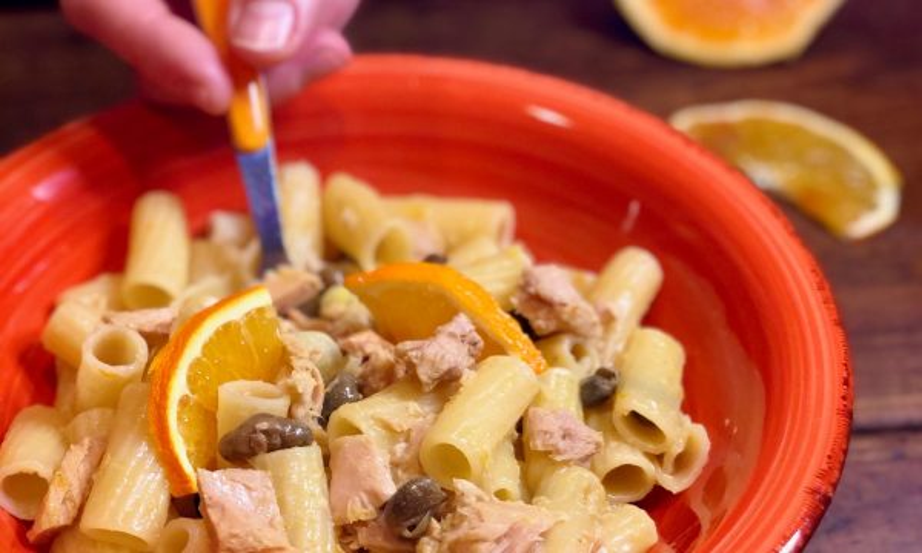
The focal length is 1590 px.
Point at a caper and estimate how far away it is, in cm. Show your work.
Location: (263, 437)
Opposite edges: (218, 446), (309, 429)
Span in the image = √((309 - 218)² + (446 - 429)²) = 93 px
True span ≈ 2.2 cm
Depth = focal length × true span / span in the image = 1590 × 2.2 / 93 = 37.6 cm
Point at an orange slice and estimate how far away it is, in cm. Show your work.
Location: (802, 162)
Opposite edges: (683, 109), (898, 208)
Span in the image = √((898 - 683)² + (208 - 109)²) = 237 px
True span ≈ 8.6 cm
Depth = focal length × true span / span in the image = 1590 × 8.6 / 237 = 57.7 cm
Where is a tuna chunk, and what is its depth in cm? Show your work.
Location: (68, 489)
Opposite edges: (37, 543), (96, 438)
Span in the image = √((96 - 37)² + (543 - 438)²) = 120 px
True span ≈ 2.9 cm
Depth = focal length × true span / span in the image = 1590 × 2.9 / 120 = 38.4 cm
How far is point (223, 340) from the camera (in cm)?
39.7
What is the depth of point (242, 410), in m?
0.389
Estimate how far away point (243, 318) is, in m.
0.402
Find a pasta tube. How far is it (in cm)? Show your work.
Location: (477, 420)
Opposite edges: (434, 478), (521, 361)
Span in the image = √((521 - 434)² + (478 - 361)²) = 146 px
True span ≈ 3.6 cm
Depth = focal length × true span / span in the image = 1590 × 3.6 / 146 = 39.2 cm
